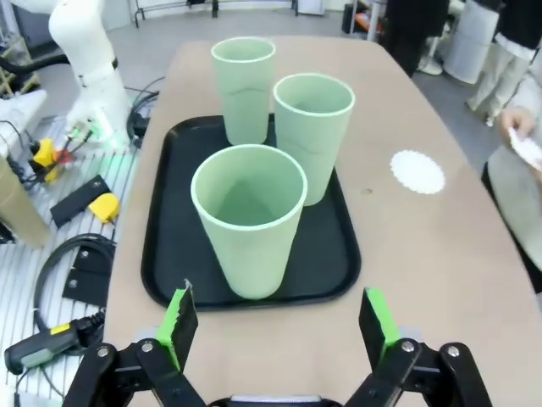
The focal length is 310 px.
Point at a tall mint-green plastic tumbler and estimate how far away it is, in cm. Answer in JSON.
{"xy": [251, 80], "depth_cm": 37.3}
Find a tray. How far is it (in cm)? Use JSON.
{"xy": [324, 263], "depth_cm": 36.4}
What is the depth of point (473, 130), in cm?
200.5
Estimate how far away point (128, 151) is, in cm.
68.6
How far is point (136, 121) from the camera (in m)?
0.70
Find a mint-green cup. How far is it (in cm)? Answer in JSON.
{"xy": [313, 102], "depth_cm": 35.6}
